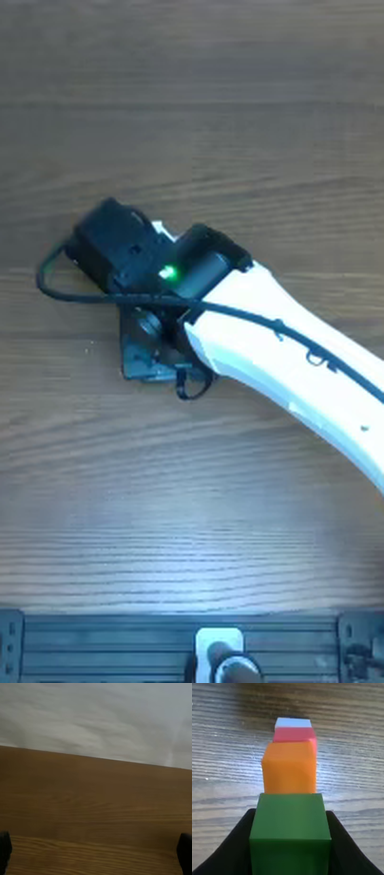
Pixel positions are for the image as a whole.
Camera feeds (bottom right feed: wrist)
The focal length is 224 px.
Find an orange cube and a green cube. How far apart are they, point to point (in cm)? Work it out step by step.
Orange cube: at (289, 768), depth ≈ 10.6 cm
Green cube: at (290, 824), depth ≈ 8.0 cm
Offset in the image plane ≈ 1.8 cm
Depth offset = 10.6 − 8.0 = 2.6 cm
Straight-line distance = √(offset in the image plane² + depth offset²) = √(1.8² + 2.6²) = 3.2 cm
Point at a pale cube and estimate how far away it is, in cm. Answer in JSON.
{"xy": [293, 723], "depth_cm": 16.1}
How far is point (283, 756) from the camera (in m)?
0.109
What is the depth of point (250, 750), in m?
0.187
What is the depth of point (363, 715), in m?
0.174
